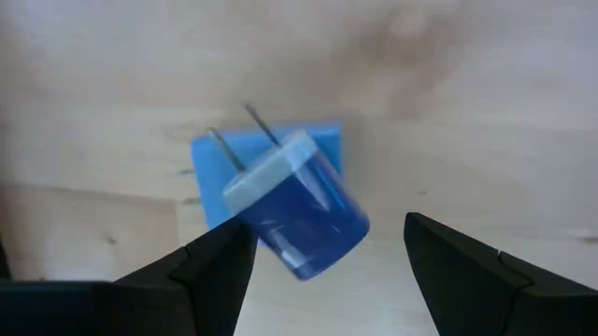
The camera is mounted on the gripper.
gripper advance to level with the light-blue block (cm) = 2.5
tool-frame planar gripper move to the light-blue block (cm; positive means right and down) = (-3.2, -2.3)
